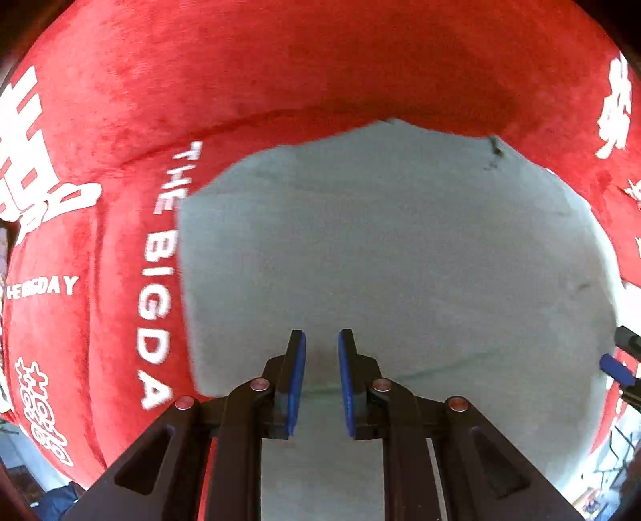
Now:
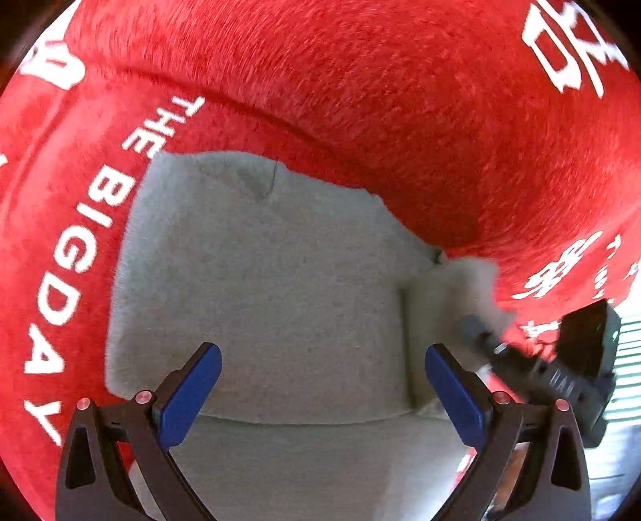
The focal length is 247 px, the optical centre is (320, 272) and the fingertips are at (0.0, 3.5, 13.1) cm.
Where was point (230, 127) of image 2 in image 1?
[232, 145]
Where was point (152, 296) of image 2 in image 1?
[218, 310]
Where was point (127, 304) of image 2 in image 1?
[200, 324]
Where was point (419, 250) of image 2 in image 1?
[471, 147]
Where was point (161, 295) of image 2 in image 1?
[226, 305]
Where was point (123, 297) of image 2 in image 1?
[195, 319]
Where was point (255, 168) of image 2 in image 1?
[264, 162]
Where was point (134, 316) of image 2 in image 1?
[208, 330]
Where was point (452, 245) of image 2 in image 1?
[501, 128]
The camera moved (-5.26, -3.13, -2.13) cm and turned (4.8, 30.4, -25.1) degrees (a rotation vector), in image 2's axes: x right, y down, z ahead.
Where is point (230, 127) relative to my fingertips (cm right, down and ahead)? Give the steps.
In image 1: (232, 145)
Lens distortion: too large to triangulate
Depth: about 18.9 cm
Right of the camera: about -8.3 cm
Down from the camera: about -13.4 cm
From the fingertips = (right, down, depth) - fingertips = (-8.3, -13.4, 18.9) - (0.0, 3.5, 13.1) = (-8.3, -16.9, 5.8) cm
Between the fingers? no
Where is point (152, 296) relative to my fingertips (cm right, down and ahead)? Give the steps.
In image 1: (218, 310)
Lens distortion: too large to triangulate
Depth: about 12.6 cm
Right of the camera: about -10.4 cm
Down from the camera: about 1.5 cm
From the fingertips = (right, down, depth) - fingertips = (-10.4, 1.5, 12.6) - (0.0, 3.5, 13.1) = (-10.4, -2.0, -0.5) cm
Between the fingers? no
